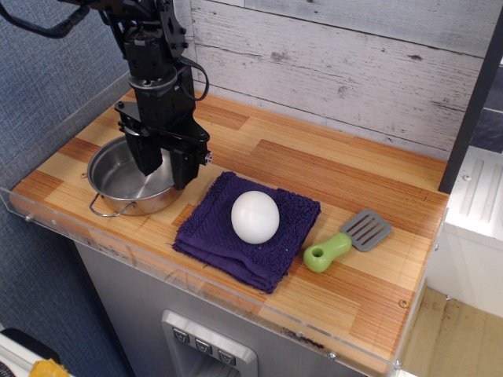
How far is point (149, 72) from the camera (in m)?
0.38
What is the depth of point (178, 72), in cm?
39.6
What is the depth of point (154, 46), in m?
0.36
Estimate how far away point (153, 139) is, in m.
0.43
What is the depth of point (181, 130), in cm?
40.9
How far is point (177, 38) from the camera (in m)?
0.37
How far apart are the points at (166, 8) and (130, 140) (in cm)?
13.7
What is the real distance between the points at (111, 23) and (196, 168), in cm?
15.1
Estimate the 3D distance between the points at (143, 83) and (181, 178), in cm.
9.4
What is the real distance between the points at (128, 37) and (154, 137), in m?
0.10
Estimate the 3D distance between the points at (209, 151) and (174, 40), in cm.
9.7
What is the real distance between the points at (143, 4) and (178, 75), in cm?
9.0
